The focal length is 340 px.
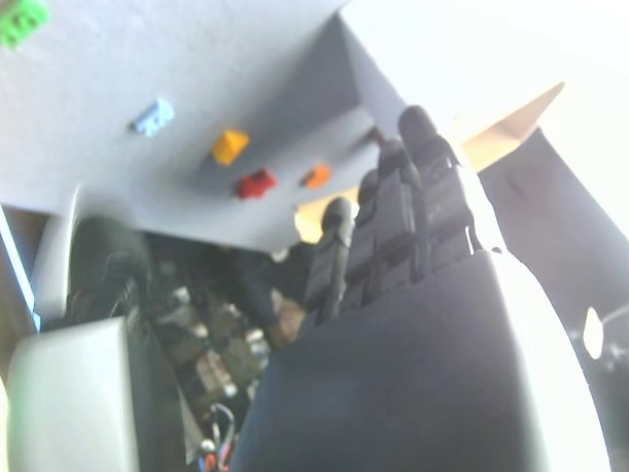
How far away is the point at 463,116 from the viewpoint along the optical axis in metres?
0.268

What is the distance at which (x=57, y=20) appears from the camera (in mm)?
216

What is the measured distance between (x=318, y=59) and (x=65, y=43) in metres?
0.220

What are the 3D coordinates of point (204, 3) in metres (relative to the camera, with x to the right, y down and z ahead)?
(-0.079, -0.166, 0.253)

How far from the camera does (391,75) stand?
0.958 feet

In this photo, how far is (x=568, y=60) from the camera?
25.3 centimetres

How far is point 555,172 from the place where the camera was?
57.0 cm

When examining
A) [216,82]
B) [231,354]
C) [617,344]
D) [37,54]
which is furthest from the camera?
[231,354]

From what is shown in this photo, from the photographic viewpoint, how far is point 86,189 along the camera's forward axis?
1.195ft

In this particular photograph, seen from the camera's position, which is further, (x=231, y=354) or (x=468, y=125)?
(x=231, y=354)

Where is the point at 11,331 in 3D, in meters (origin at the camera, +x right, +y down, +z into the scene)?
(-0.418, 0.132, 0.479)

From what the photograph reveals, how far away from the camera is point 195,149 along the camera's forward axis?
0.395 metres

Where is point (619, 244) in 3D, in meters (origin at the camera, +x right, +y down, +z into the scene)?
(0.497, 0.014, 0.519)

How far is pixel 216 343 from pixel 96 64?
2643mm

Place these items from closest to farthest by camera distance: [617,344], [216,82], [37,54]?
[37,54] → [216,82] → [617,344]

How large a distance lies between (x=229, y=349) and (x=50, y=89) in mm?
2582

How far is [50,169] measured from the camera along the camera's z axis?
319 millimetres

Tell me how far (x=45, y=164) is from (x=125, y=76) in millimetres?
113

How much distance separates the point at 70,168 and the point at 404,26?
12.89 inches

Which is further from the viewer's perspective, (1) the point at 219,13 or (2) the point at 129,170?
(2) the point at 129,170

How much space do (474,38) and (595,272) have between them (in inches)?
18.56

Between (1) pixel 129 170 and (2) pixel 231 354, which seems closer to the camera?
(1) pixel 129 170

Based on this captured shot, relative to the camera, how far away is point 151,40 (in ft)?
0.848
